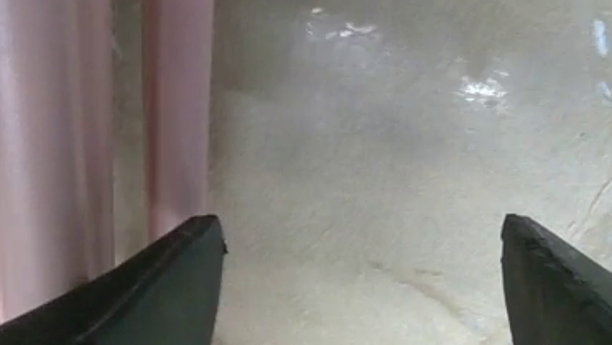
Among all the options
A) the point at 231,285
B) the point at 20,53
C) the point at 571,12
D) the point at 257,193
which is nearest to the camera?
the point at 20,53

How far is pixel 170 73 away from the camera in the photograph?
0.145 m

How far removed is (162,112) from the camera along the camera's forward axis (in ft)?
0.494

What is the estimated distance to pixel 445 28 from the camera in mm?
159

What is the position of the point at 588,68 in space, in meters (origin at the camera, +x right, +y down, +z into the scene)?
(0.066, -0.024, 0.162)

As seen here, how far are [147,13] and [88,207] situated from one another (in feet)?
0.128

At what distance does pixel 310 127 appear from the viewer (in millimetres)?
179

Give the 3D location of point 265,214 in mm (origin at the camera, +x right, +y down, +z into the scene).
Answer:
(-11, 11, 198)

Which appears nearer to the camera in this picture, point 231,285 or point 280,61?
point 280,61

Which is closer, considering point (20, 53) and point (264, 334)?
point (20, 53)

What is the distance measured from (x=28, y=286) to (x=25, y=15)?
0.185 feet

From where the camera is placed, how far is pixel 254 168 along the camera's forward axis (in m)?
0.189

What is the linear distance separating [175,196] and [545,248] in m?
0.083

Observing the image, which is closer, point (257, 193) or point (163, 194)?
point (163, 194)

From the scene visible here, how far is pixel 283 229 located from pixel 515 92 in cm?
7.4

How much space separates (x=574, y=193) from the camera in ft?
0.602

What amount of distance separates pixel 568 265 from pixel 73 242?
0.297 feet

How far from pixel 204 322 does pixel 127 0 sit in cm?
7.5

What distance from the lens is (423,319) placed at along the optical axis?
0.218 m

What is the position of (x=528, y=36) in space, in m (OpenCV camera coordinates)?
(0.051, -0.031, 0.159)

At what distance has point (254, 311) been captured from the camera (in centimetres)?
22.3

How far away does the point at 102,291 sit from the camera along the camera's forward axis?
0.339ft

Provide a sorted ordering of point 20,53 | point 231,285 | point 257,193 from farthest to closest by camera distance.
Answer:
point 231,285, point 257,193, point 20,53
